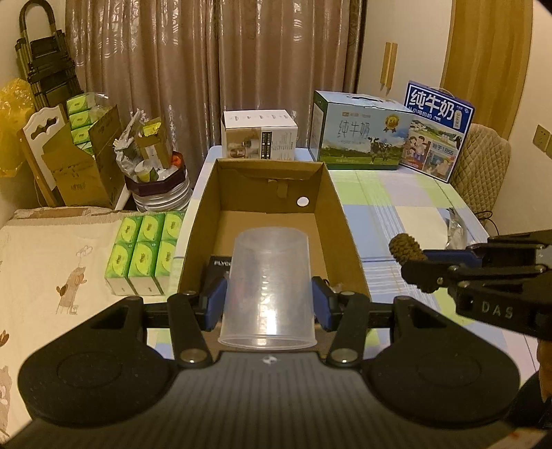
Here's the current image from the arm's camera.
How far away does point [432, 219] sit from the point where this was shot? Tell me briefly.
Along the camera's viewing axis, point [432, 219] is 56.8 cm out.
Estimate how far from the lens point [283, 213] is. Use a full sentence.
As far as I can tell, point [283, 213] is 55.5 cm from the camera.
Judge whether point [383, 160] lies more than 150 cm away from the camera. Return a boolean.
false
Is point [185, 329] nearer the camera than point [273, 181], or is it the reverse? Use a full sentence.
Weighing point [185, 329] against point [273, 181] for camera distance, the nearer is point [185, 329].
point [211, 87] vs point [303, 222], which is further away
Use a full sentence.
Measured from the camera, the farther of point [211, 87] and point [303, 222] is point [211, 87].
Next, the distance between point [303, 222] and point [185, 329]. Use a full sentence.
The direct distance between point [303, 222] and point [185, 329] works out to 47.5 cm.
